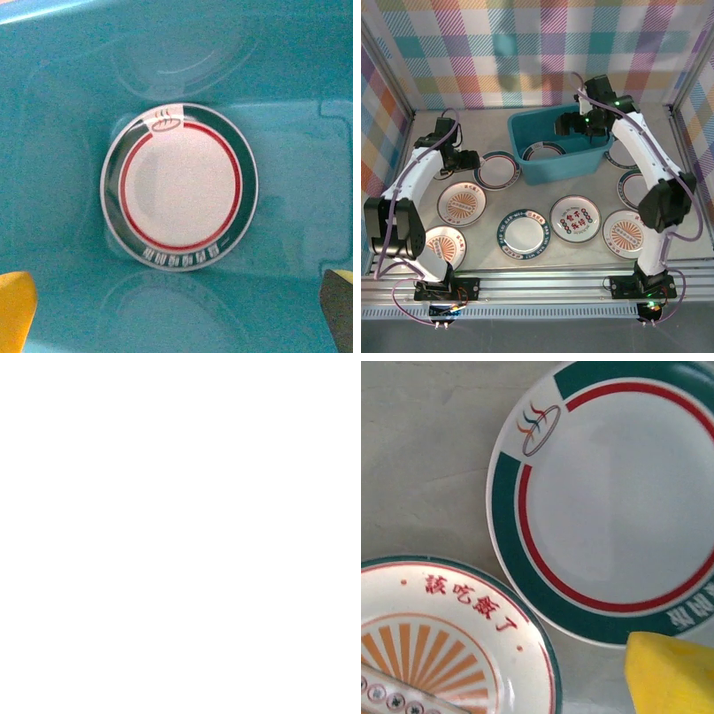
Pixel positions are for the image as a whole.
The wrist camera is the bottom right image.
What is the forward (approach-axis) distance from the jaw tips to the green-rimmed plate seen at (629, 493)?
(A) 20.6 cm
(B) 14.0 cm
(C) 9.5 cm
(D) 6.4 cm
B
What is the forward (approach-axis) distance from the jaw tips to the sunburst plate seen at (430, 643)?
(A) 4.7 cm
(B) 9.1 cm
B
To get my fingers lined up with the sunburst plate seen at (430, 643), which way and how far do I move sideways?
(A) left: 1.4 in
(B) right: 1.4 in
A
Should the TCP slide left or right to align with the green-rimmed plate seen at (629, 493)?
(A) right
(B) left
A
